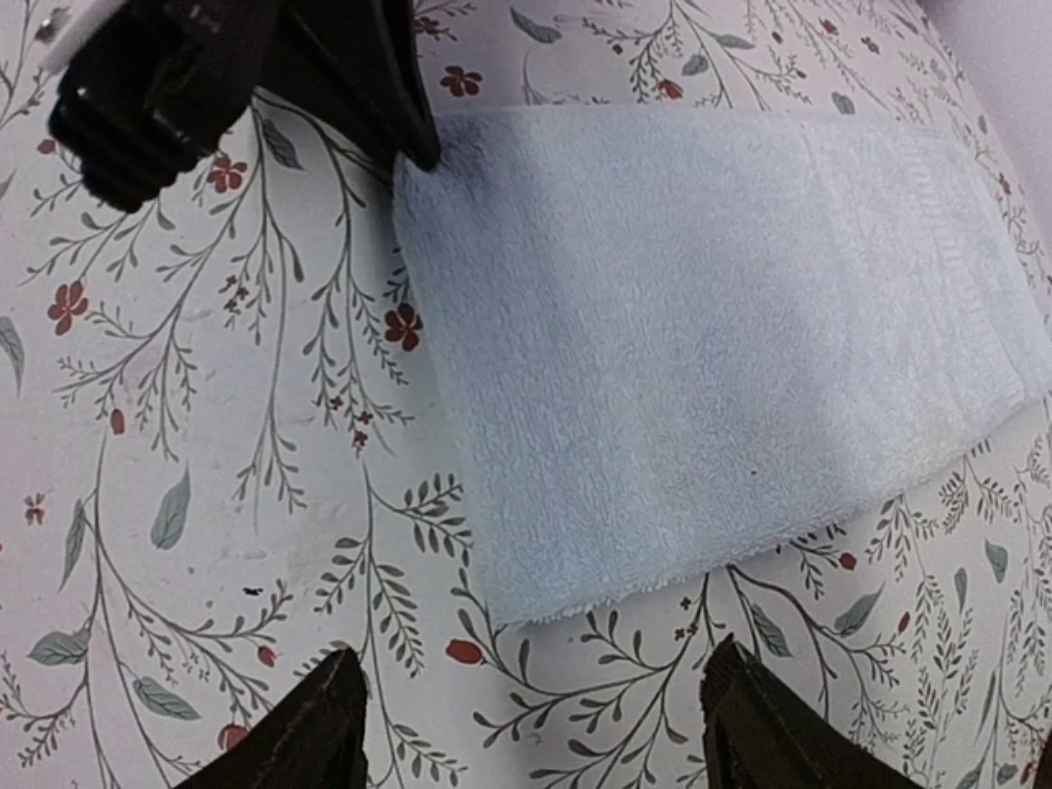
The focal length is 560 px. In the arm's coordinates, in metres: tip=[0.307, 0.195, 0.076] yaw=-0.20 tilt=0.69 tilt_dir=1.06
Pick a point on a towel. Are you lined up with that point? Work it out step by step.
Towel: pixel (714, 327)
Going straight down, the gripper lands at: (480, 613)
Error right in the picture ≈ 0.081 m
Error up in the picture ≈ 0.091 m
Picture right, in the arm's axes = (cos(yaw), sin(yaw)) = (cos(-0.20), sin(-0.20)) = (0.980, -0.199)
Picture up, in the arm's axes = (-sin(yaw), cos(yaw)) = (0.199, 0.980)
Move = error right × picture right + error up × picture up = 0.081 × (0.980, -0.199) + 0.091 × (0.199, 0.980) = (0.097, 0.073) m
New position = tip + move = (0.307, 0.195) + (0.097, 0.073) = (0.404, 0.268) m
Distance to move = √(0.097² + 0.073²) = 0.121 m
Lined up (within 0.02 m)? 0.121 ≥ 0.02, so no
